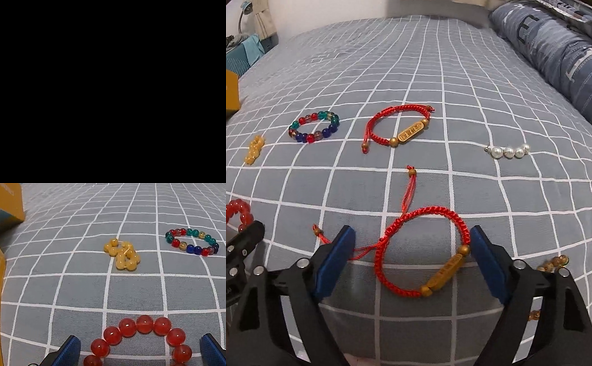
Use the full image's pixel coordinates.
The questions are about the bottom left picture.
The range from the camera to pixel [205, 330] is 9.7 centimeters.
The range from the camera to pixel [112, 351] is 10.1 centimeters.
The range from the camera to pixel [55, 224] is 25.1 centimeters.
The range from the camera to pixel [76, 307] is 12.7 centimeters.
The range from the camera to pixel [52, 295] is 13.9 centimeters.
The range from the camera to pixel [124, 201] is 28.8 centimeters.
